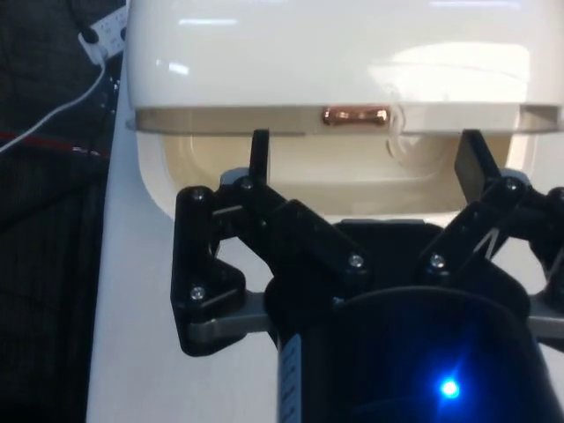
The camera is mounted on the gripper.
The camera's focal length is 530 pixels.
Tell me how far into the scene the small copper handle at (356,115) sits, measured from the camera. Tell me briefly.
Answer: Around 34.1 centimeters.
How far is the small copper handle at (356,115) from pixel (279,171)? Tell me briefly.
Answer: Around 27.6 centimeters.
Taking depth into account, what's the distance between pixel (176,158) and pixel (252,110)? Tell me briefly.
Answer: I get 21.8 centimeters.
From the camera's point of view, how much farther is pixel (19,374) than pixel (279,171)? Tell me briefly.
Answer: Pixel (19,374) is 90.2 centimeters farther back.
For this image, determine the depth of pixel (176,158). Tell me briefly.
Answer: It's roughly 54.0 centimeters from the lens.
Tell me which of pixel (252,110) and pixel (106,116) sits nearer to the lens. Tell me briefly.
Answer: Pixel (252,110) is nearer.
Farther one, pixel (140,122) or pixel (81,272)? Tell me briefly.
Answer: I think pixel (81,272).
